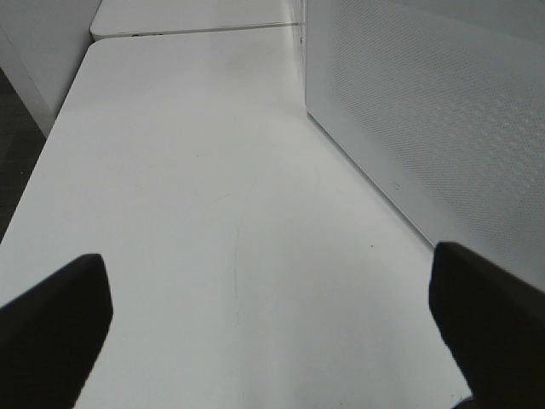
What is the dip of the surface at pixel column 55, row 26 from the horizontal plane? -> 89 deg
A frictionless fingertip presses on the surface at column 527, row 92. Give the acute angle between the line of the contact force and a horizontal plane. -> 1 deg
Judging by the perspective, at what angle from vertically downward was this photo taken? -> 38 deg
